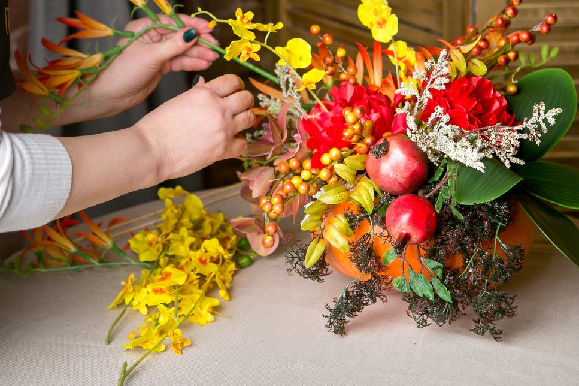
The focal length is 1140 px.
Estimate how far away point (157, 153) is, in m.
1.319
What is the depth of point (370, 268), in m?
1.287
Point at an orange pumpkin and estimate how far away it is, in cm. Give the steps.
Position in the image: (394, 270)
Endpoints: (324, 253), (536, 231)
Apparent span = sqrt((536 - 324)^2 + (253 - 231)^2) = 213 px
Actual span: about 24.7 cm
Depth = focal length * actual span / apparent span = 1140 * 24.7 / 213 = 132.2 cm
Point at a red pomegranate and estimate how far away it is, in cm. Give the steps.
Position in the image: (397, 165)
Endpoints: (370, 151), (424, 179)
Apparent span = sqrt((424 - 370)^2 + (179 - 151)^2) = 61 px
Actual span: about 6.7 cm
Depth = focal length * actual span / apparent span = 1140 * 6.7 / 61 = 125.2 cm
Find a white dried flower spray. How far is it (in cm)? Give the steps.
Position in the image: (460, 138)
Endpoints: (398, 108), (539, 142)
Apparent span = sqrt((539 - 398)^2 + (142 - 108)^2) = 145 px
Actual span: about 16.0 cm
Depth = focal length * actual span / apparent span = 1140 * 16.0 / 145 = 125.8 cm
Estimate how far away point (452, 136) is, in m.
1.259
